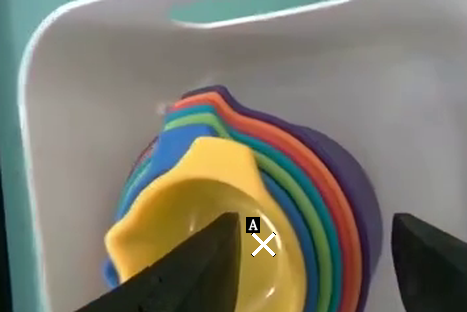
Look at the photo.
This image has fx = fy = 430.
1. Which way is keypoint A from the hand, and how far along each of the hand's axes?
left 1.4 centimeters / down 0.6 centimeters / forward 0.3 centimeters
